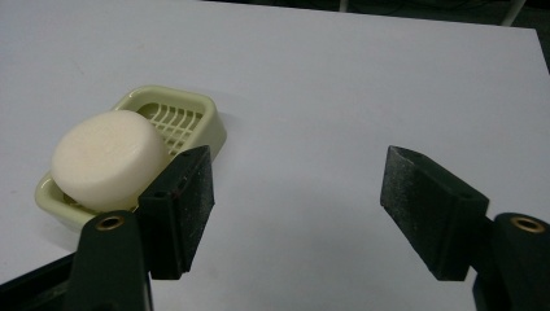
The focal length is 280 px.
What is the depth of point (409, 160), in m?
0.087
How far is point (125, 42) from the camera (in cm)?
34.6
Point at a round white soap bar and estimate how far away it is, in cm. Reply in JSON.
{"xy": [109, 160], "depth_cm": 16.5}
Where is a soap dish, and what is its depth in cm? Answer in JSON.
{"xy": [180, 112], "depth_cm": 23.7}
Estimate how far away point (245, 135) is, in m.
0.237
